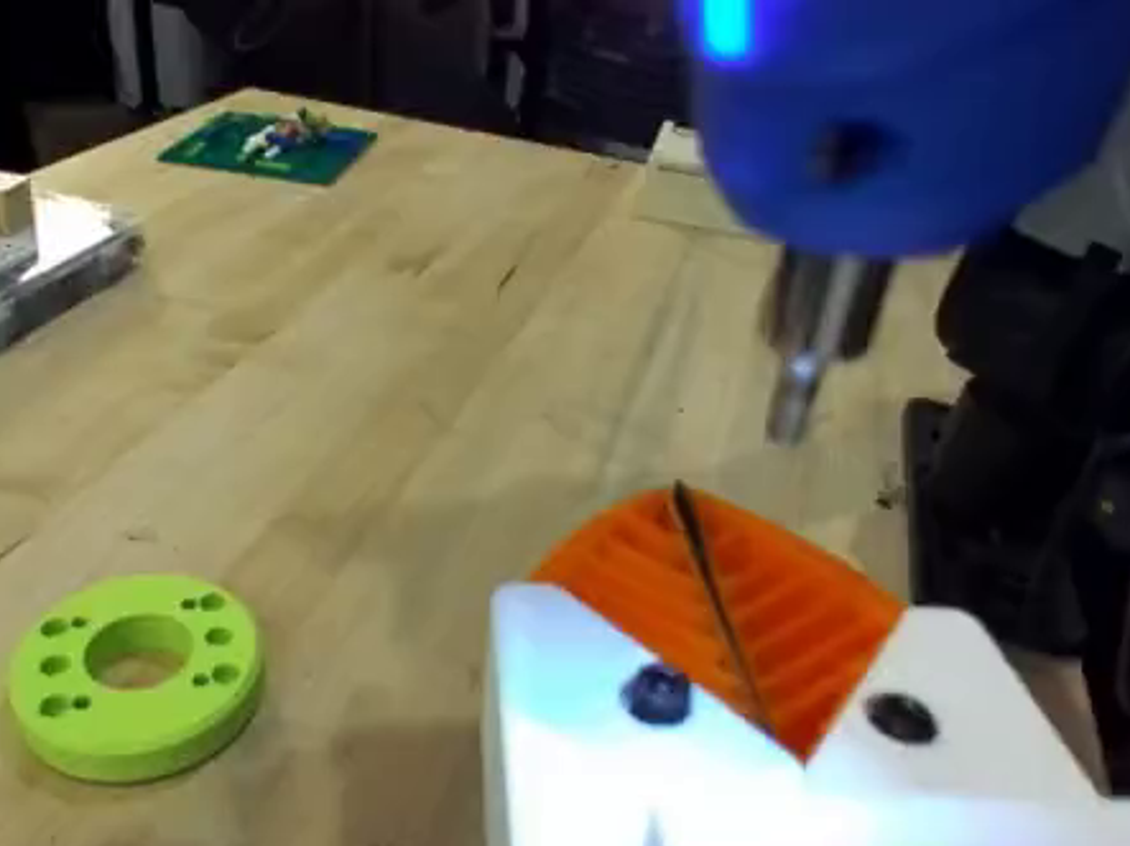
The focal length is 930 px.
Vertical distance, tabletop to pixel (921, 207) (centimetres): 26
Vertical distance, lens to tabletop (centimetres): 28
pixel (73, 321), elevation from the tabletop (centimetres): 0
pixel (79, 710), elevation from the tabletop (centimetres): 2
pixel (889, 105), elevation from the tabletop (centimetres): 26
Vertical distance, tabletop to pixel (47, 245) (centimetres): 3
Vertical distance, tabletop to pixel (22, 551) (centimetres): 0
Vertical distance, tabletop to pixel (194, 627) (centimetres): 2
